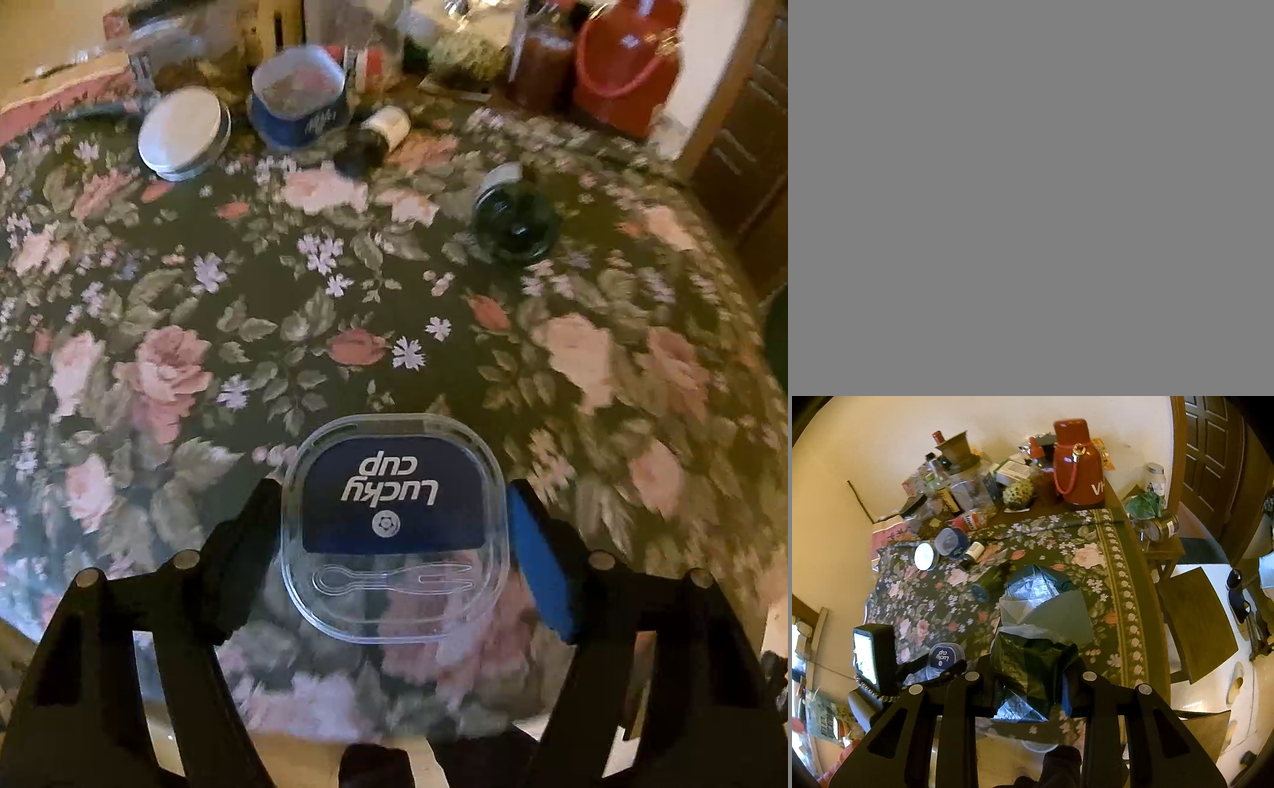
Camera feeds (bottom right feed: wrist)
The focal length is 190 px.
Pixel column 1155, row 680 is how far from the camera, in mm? About 172 millimeters
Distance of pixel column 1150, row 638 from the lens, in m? About 0.200 meters
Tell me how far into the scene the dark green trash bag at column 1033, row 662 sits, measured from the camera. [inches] About 3.2 inches
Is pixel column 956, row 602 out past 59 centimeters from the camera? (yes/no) No
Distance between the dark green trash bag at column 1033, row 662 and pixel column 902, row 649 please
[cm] About 37.5 centimeters
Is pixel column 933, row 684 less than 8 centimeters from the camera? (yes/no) No
